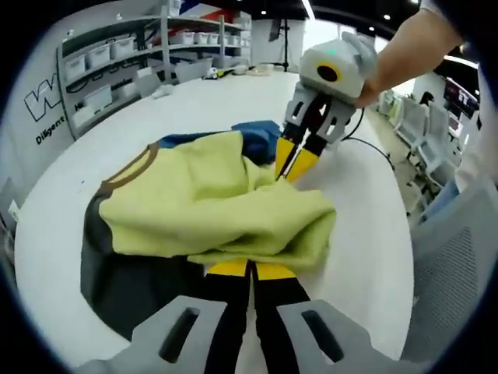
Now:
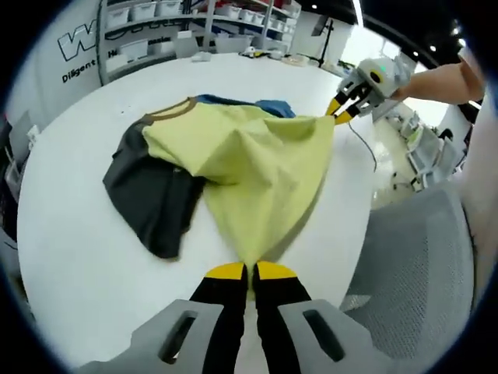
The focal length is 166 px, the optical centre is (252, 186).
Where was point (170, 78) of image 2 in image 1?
[131, 124]
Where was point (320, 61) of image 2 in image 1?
[284, 65]
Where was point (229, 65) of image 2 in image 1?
[192, 93]
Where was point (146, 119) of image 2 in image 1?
[104, 190]
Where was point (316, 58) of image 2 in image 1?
[280, 62]
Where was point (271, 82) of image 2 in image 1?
[243, 99]
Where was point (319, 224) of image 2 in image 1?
[363, 287]
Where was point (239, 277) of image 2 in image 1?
on the gripper
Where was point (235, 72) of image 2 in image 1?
[200, 99]
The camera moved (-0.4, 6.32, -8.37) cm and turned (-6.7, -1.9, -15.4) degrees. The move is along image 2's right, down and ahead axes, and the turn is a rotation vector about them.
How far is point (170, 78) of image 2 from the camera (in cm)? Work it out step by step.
Match in image 1: (131, 124)
Lens distortion: too large to triangulate
Estimated depth ≈ 49.0 cm
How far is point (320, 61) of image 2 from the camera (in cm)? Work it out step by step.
Match in image 1: (284, 65)
Lens distortion: too large to triangulate
Estimated depth ≈ 151.4 cm
